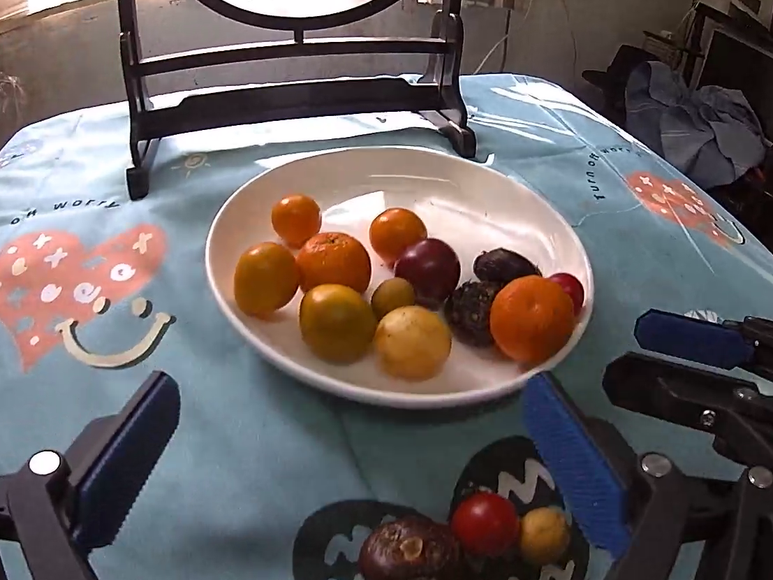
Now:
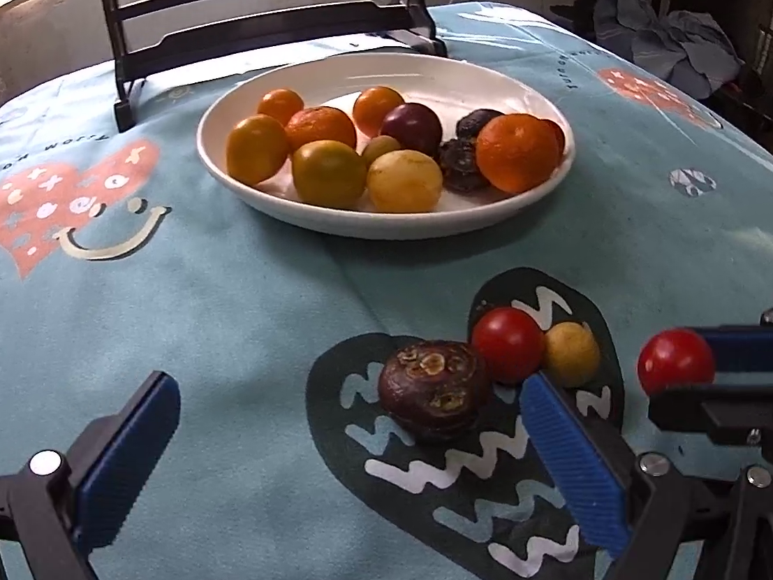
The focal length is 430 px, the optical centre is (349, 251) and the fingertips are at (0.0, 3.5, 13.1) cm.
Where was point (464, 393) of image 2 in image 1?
out of view
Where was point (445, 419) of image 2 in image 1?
out of view
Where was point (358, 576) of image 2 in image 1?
out of view
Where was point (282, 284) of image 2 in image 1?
[280, 436]
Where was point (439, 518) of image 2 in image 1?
out of view
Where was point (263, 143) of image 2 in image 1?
[272, 279]
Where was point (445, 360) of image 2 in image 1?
[423, 545]
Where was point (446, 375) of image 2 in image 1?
[422, 561]
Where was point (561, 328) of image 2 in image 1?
[538, 518]
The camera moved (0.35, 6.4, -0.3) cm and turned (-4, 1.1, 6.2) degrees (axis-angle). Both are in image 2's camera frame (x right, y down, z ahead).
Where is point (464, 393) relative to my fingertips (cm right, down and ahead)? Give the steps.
In image 1: out of view, so can't triangulate
Depth by eye ≈ 14.0 cm
Right of the camera ≈ 4.0 cm
Down from the camera ≈ 4.9 cm
From the fingertips = (right, down, depth) − fingertips = (4.0, 4.9, 14.0) − (0.0, 3.5, 13.1) = (4.0, 1.4, 0.9) cm
Between the fingers? maybe
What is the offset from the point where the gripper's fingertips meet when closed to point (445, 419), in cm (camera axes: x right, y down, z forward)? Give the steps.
In image 1: out of view, so can't triangulate
Depth by eye ≈ 13.5 cm
Right of the camera ≈ 3.2 cm
Down from the camera ≈ 5.7 cm
From the fingertips = (right, down, depth) − fingertips = (3.2, 5.7, 13.5) − (0.0, 3.5, 13.1) = (3.2, 2.2, 0.4) cm
Between the fingers? no
